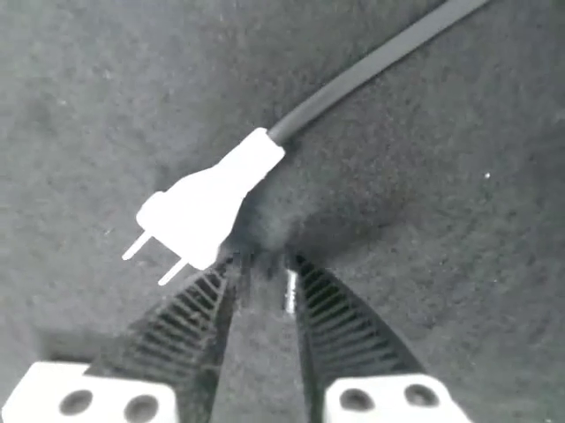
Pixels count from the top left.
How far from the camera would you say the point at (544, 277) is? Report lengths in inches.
I'd say 4.8in.
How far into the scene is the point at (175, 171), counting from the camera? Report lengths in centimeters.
I'd estimate 11.3cm.
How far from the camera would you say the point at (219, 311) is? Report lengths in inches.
4.0in from the camera.
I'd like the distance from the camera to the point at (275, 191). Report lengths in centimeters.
Approximately 11.4cm.
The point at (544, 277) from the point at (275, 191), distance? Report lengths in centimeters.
Estimated: 8.5cm.
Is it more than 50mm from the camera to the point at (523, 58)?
yes
